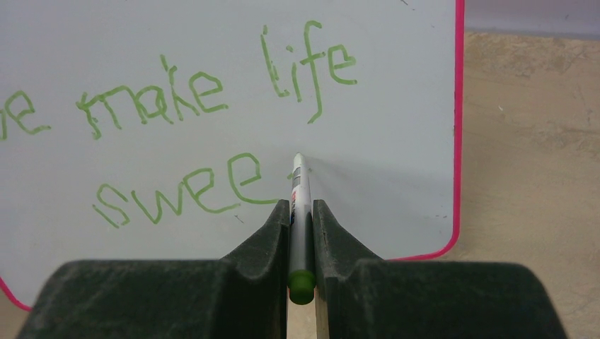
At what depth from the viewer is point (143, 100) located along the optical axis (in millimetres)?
217

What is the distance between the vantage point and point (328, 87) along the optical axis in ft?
0.700

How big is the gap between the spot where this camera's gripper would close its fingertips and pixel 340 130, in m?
0.093

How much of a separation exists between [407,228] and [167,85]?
215 mm

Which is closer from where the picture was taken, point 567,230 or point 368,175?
point 368,175

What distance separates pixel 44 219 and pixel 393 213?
28.9 centimetres

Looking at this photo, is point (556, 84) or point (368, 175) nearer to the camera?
point (368, 175)

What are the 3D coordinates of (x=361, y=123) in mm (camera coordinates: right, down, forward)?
(40, -37, 223)

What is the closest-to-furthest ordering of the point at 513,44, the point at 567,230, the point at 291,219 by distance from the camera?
the point at 291,219, the point at 567,230, the point at 513,44

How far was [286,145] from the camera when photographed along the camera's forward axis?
0.229 m

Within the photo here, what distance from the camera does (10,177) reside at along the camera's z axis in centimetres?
23.8

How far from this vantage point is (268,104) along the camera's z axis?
8.57 inches

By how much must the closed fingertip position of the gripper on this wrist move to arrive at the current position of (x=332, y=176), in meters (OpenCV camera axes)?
(0.022, -0.014, 0.089)

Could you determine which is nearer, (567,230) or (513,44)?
(567,230)

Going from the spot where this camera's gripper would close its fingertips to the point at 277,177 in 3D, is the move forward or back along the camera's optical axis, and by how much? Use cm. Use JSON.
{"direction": "forward", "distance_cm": 8.9}

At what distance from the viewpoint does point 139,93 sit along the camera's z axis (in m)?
0.215

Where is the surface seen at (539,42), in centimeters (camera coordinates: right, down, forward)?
(32.1, -18.2, 41.8)

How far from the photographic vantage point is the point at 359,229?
0.257 m

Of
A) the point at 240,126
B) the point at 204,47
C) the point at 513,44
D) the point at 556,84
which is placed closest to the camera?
the point at 204,47

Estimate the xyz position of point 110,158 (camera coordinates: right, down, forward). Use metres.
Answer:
(-0.150, -0.013, 0.233)

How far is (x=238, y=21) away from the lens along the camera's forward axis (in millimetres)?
198

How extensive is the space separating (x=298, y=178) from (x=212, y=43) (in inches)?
4.29

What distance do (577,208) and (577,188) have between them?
24 millimetres

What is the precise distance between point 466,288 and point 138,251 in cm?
28.8

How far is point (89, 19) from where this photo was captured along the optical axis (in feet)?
0.649

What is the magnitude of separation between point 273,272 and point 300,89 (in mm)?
167

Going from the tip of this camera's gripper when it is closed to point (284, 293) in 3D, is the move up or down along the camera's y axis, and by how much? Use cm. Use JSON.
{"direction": "down", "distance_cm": 1.9}
